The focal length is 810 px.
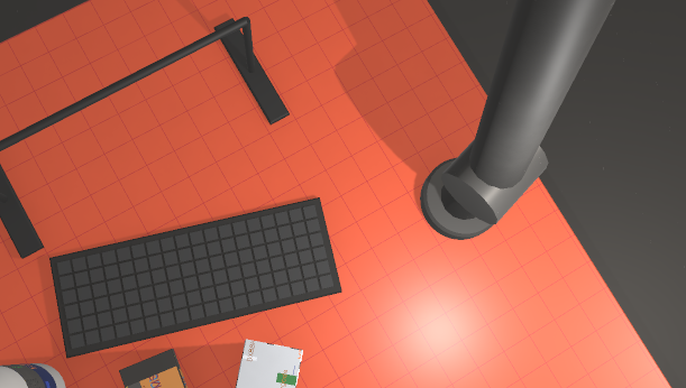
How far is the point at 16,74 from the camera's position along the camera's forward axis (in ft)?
3.629

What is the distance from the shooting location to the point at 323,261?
107.2 cm

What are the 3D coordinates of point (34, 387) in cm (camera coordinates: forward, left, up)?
(91.1, 34.3, -21.5)

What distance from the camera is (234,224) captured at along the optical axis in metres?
1.072

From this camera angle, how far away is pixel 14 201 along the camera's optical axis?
1062 millimetres

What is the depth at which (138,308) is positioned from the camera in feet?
3.424

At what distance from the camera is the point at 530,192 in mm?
1128

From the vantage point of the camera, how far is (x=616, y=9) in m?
1.898

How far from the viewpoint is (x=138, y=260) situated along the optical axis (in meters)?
1.055

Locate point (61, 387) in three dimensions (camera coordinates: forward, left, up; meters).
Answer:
(1.016, 0.349, -0.240)
